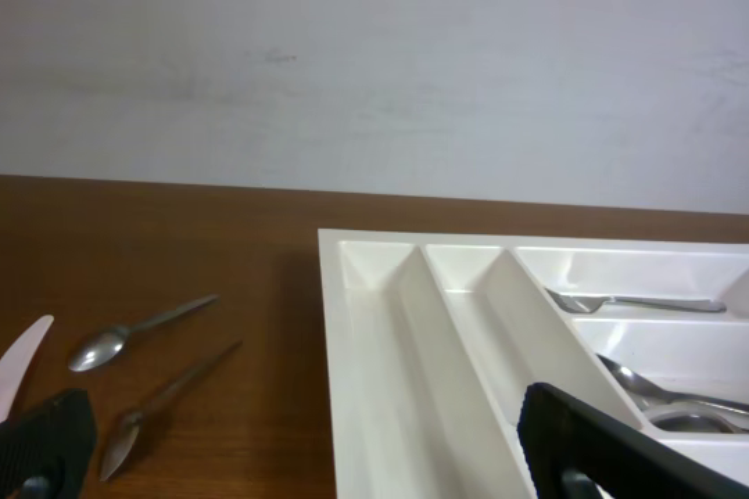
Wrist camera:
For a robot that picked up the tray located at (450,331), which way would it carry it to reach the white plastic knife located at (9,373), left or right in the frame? Left.
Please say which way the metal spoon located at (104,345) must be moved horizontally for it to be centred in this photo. Right.
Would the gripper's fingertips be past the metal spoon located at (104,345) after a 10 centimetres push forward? No.
